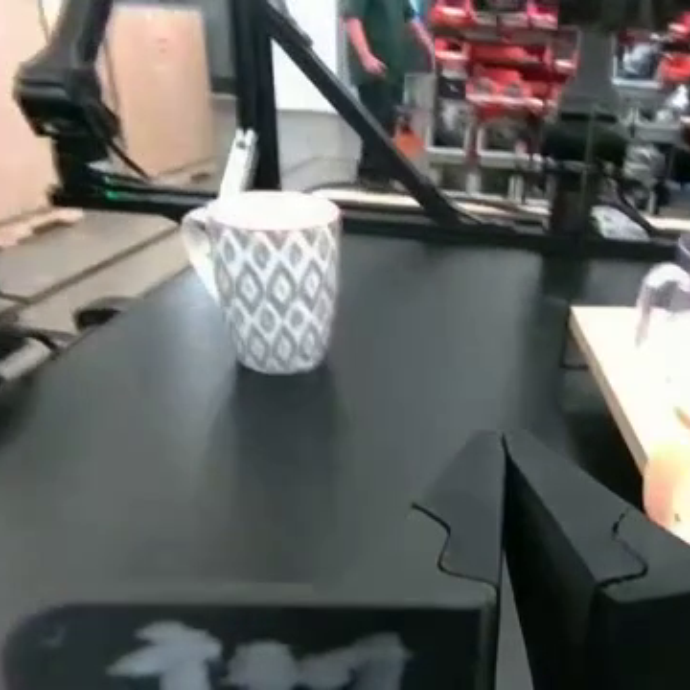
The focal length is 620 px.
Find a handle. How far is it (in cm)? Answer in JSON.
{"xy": [667, 276], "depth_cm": 28.1}
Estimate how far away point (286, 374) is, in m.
0.427
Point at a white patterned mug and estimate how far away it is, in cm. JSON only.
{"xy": [263, 238], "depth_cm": 36.9}
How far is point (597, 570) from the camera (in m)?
0.060
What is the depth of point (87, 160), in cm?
76.8
